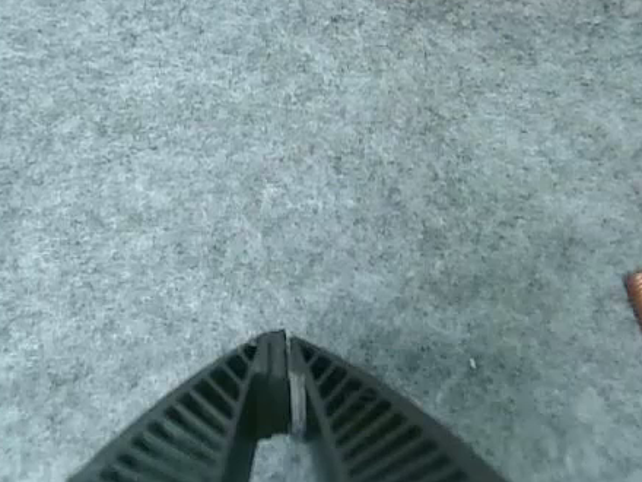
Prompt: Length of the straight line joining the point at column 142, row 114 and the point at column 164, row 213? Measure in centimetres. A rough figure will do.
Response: around 4 centimeters

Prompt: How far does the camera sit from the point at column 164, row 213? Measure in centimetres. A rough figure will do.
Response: around 20 centimeters

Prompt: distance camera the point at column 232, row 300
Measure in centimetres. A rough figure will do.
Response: around 18 centimeters

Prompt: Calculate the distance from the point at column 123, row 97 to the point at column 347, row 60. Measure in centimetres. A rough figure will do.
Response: around 8 centimeters

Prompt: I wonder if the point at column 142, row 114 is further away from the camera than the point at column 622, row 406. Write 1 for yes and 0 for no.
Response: 1

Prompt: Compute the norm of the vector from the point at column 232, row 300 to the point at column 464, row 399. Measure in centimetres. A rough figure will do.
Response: around 7 centimeters

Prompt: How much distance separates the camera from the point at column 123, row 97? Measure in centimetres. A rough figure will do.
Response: around 21 centimeters

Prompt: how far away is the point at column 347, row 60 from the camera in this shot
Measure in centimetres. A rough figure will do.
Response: around 23 centimeters

